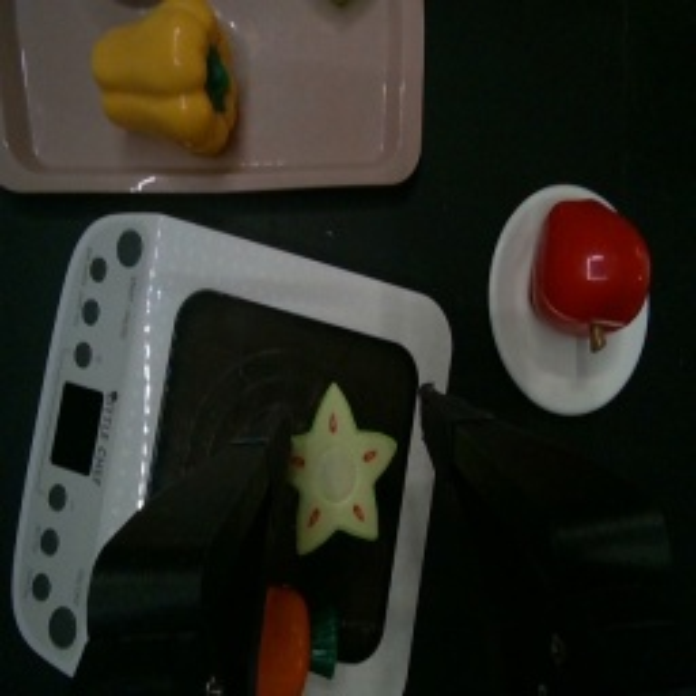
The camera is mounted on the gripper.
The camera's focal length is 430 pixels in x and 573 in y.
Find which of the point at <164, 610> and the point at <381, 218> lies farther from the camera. the point at <381, 218>
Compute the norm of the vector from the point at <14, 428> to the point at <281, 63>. roughly 19.9 centimeters
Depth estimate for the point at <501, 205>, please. roughly 23.9 centimeters
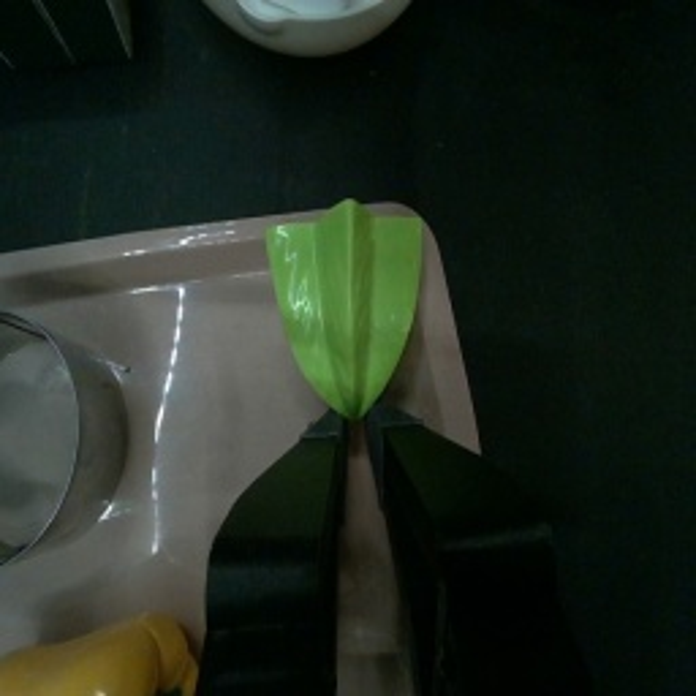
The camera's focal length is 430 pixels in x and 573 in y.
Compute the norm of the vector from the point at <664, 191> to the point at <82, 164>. roughly 21.7 centimeters
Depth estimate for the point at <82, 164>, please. roughly 14.7 centimeters
